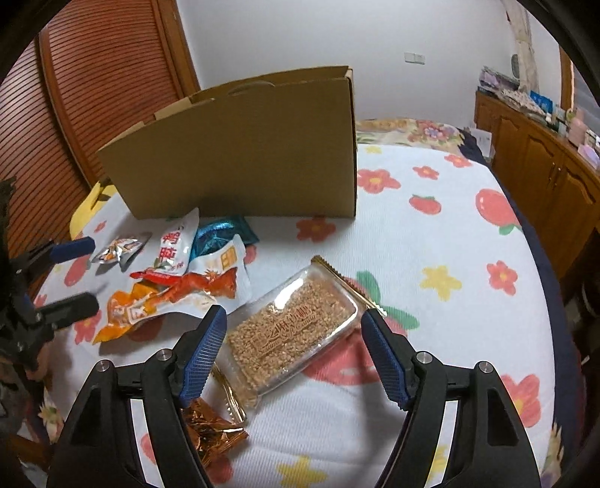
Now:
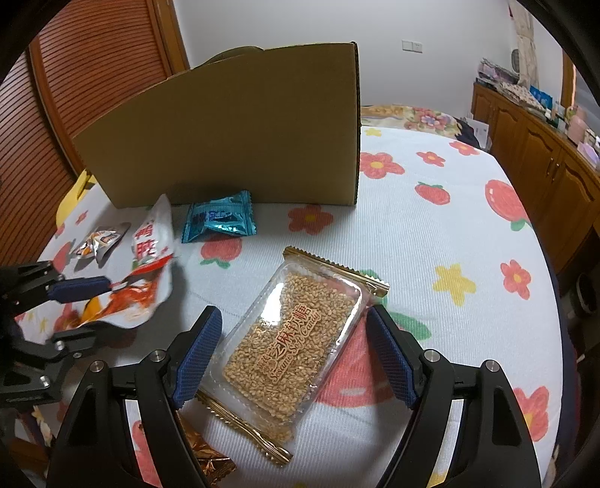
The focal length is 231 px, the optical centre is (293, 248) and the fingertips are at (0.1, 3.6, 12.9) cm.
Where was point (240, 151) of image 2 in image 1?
[253, 171]
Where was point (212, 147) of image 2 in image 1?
[229, 167]
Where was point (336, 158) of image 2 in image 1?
[337, 177]
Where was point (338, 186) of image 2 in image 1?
[340, 201]
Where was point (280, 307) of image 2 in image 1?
[290, 301]
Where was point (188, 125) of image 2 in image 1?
[207, 148]
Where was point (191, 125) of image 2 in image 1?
[209, 148]
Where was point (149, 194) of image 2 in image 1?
[169, 207]
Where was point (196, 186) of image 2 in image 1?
[213, 201]
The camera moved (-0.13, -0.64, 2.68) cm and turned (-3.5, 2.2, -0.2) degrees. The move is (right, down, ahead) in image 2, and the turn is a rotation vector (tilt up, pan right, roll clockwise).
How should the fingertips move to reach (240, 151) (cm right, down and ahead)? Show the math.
In image 1: (253, 171)
Lens distortion: small
Corrected for the turn = (253, 171) rotated by (3.5, -2.2, 0.2) degrees = (243, 154)
Shift in x = 243 - 240 = 3 px, too small to triangulate
Depth ≈ 15.3 cm
Right of the camera ≈ -3.9 cm
Down from the camera ≈ -7.0 cm
From the fingertips = (right, down, depth) - fingertips = (-3.9, -7.0, 15.3) - (0.1, 3.6, 12.9) = (-4.0, -10.6, 2.4) cm
Between the fingers? no
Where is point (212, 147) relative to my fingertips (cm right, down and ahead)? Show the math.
In image 1: (229, 167)
Lens distortion: too large to triangulate
Depth ≈ 15.3 cm
Right of the camera ≈ -6.0 cm
Down from the camera ≈ -7.5 cm
From the fingertips = (right, down, depth) - fingertips = (-6.0, -7.5, 15.3) - (0.1, 3.6, 12.9) = (-6.1, -11.1, 2.4) cm
Between the fingers? no
